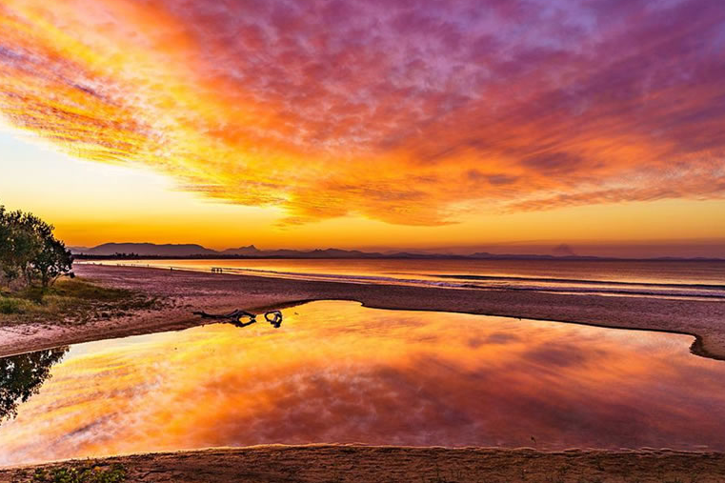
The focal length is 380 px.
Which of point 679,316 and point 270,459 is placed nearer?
point 270,459

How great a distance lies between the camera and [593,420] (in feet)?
43.2

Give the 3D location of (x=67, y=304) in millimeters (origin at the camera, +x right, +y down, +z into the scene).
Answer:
(-26996, 5797, 34513)

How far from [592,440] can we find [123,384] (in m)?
17.9

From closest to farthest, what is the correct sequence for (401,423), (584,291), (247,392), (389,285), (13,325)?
(401,423) < (247,392) < (13,325) < (584,291) < (389,285)

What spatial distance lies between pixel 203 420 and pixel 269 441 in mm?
3068

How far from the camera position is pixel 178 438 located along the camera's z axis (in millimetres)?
11602

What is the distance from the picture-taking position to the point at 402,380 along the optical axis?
17452 millimetres

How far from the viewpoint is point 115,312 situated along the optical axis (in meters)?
32.7

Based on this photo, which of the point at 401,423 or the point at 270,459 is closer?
the point at 270,459

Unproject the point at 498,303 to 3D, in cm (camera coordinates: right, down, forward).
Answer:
(1655, 759, 4606)

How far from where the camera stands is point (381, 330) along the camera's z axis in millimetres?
29515

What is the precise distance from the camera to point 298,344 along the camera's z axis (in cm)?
2420

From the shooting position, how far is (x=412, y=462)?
974cm

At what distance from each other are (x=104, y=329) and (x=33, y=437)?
17.8 metres

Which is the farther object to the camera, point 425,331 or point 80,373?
point 425,331

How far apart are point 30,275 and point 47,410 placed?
4067 cm

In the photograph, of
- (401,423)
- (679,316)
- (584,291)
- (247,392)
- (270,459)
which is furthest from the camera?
(584,291)

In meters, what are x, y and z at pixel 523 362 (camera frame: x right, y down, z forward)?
(8.86, 6.69, 20.89)

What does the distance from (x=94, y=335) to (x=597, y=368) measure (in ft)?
99.9

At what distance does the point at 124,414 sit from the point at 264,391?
4.97 metres

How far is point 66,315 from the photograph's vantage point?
3023 cm

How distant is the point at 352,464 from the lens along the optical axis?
9551mm
